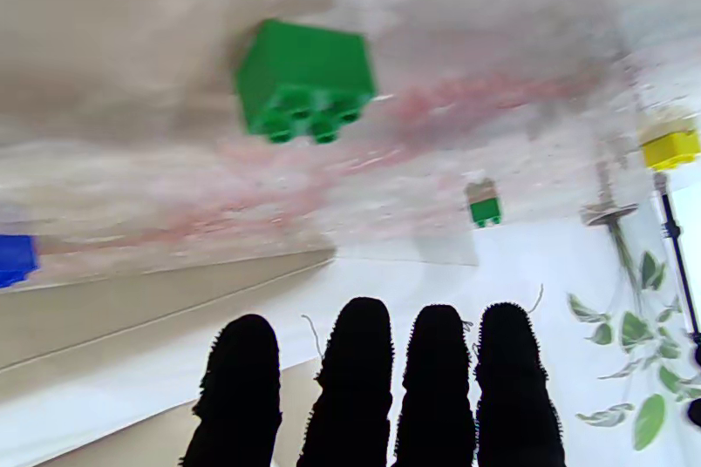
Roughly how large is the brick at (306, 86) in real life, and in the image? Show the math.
Physical size: about 4.4 cm
Endpoints: (235, 74), (374, 98)
Apparent size = sqrt((374 - 235)^2 + (98 - 74)^2) = 141 px
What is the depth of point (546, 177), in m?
0.434
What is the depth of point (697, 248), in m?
1.027
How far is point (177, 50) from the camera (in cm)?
13.1
